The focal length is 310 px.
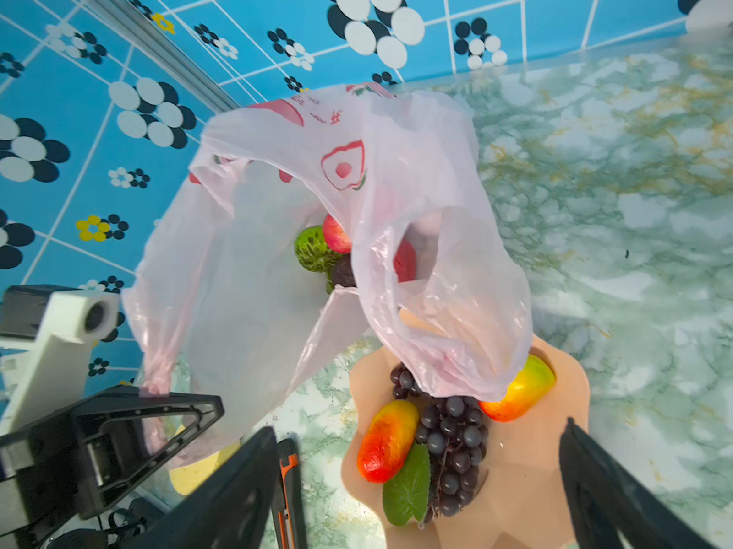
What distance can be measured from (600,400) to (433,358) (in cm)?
23.3

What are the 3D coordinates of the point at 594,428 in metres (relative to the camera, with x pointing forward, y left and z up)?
(0.273, -0.224, -0.143)

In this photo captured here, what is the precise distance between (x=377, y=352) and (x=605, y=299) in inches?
10.14

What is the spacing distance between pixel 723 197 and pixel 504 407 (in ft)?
1.019

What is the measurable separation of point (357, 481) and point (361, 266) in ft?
0.808

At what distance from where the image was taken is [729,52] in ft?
0.958

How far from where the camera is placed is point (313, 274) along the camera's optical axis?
491 millimetres

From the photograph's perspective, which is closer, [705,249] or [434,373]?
[434,373]

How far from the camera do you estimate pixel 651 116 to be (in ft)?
1.043

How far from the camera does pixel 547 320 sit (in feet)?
1.050

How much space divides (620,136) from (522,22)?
0.722ft

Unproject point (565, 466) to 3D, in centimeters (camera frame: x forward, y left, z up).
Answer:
(8.4, -5.9, -5.4)

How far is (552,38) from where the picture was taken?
410 millimetres

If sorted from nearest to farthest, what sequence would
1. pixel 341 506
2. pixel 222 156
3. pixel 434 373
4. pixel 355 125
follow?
1. pixel 434 373
2. pixel 222 156
3. pixel 355 125
4. pixel 341 506

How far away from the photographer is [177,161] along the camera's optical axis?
0.759 meters

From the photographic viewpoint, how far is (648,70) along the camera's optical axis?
0.334 meters

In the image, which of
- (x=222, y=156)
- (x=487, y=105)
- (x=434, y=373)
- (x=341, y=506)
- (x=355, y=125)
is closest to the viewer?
(x=434, y=373)

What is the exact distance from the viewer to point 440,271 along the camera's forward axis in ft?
0.645

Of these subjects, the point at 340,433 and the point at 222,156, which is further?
the point at 340,433

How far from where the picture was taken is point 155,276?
0.242m

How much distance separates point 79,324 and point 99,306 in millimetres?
18

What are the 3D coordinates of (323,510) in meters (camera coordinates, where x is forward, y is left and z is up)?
(0.398, 0.049, -0.273)

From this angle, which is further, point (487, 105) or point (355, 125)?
point (487, 105)
